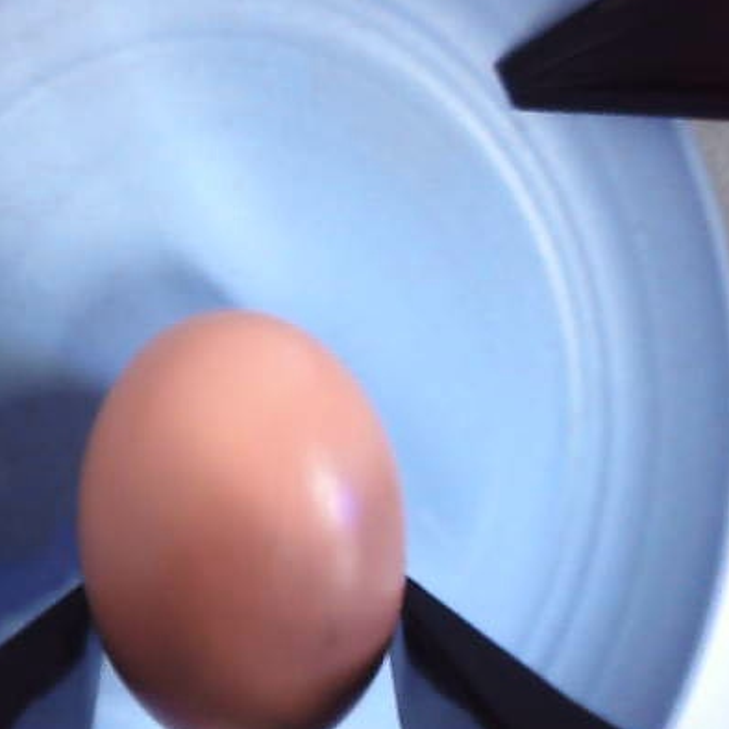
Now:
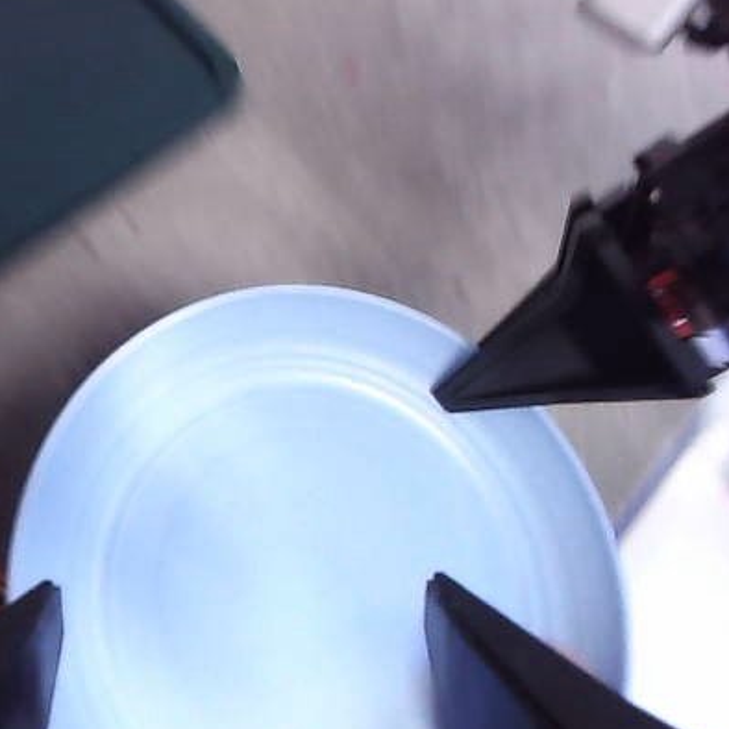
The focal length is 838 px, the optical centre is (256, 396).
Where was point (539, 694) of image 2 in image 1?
on the gripper
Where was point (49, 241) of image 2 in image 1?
out of view
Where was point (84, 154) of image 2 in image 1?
out of view
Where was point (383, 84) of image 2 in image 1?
out of view
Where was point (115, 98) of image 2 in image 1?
out of view
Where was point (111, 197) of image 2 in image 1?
out of view
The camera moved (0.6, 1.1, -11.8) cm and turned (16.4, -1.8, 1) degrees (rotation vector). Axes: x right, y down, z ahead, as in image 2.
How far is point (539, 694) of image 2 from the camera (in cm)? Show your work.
In image 1: it moves with the camera, so can't triangulate
Estimated depth ≈ 9.0 cm
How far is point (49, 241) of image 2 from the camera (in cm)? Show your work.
In image 1: out of view, so can't triangulate
Estimated depth ≈ 38.3 cm
